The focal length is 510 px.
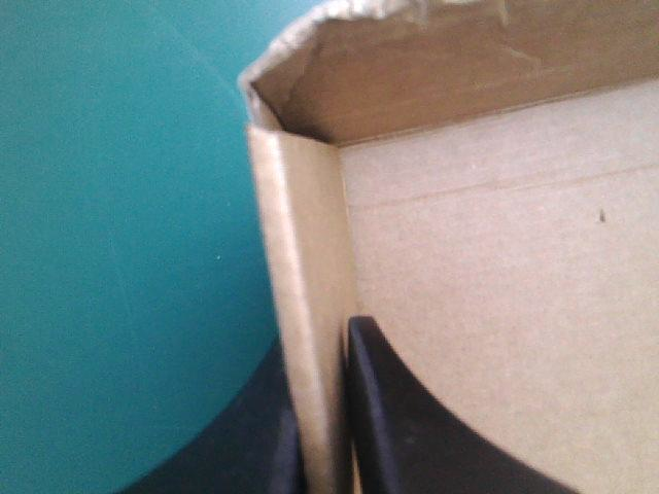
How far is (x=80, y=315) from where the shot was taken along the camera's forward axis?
20.8 centimetres

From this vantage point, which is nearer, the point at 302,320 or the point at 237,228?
the point at 302,320

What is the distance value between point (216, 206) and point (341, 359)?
0.343 feet

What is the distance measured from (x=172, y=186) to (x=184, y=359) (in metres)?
0.069

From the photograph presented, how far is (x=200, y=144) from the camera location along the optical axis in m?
0.200

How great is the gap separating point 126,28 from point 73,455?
0.174 meters

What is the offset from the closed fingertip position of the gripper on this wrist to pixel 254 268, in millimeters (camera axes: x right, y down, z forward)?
(-29, -14, 77)

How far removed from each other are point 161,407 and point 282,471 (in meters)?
0.160

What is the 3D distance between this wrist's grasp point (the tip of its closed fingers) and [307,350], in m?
0.036

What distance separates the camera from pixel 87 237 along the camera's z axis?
207 millimetres

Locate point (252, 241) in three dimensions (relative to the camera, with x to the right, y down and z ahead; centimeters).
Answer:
(-2.8, 0.8, 19.7)

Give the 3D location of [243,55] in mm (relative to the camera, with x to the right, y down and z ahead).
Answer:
(-31, -64, 196)

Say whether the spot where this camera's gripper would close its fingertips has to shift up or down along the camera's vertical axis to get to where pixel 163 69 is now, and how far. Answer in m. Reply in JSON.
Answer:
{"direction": "up", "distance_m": 0.091}

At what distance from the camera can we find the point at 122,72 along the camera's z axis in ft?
0.665

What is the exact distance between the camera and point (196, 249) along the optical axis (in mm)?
200

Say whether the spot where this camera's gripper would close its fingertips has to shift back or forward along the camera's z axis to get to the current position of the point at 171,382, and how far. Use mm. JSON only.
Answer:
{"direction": "forward", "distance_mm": 84}

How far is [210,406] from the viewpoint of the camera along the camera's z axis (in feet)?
0.663

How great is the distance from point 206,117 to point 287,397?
5.56 inches

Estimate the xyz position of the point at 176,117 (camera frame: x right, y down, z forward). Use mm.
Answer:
(-58, -41, 201)

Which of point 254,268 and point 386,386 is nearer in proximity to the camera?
point 386,386

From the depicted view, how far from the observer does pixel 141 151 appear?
0.203 m

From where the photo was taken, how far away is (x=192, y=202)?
0.200m

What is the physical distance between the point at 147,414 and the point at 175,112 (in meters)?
0.121

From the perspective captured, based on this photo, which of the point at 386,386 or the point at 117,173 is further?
the point at 117,173

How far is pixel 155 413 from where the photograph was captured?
0.205 metres
